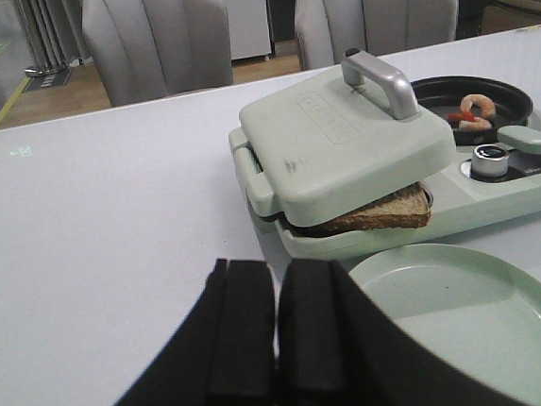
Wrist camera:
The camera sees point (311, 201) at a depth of 0.39 meters.
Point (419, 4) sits 1.31 meters from the camera.
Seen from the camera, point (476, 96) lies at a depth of 0.56 meters.
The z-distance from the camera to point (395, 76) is 0.42 meters.
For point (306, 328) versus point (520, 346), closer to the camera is point (306, 328).
